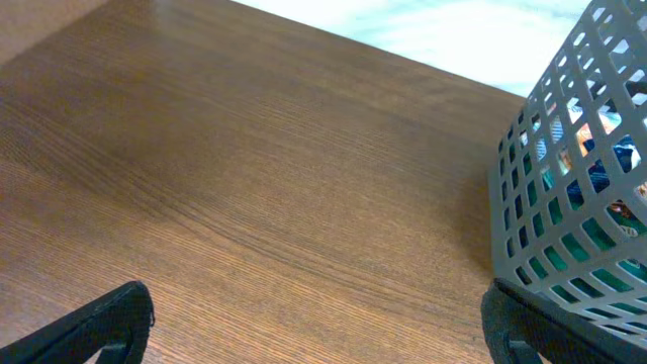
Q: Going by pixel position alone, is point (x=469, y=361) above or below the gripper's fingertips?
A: below
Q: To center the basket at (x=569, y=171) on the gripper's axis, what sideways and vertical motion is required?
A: 18.6 centimeters to the right, 2.8 centimeters down
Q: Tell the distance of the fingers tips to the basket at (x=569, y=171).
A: approx 24.2 centimeters
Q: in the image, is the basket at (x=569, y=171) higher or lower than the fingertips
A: higher
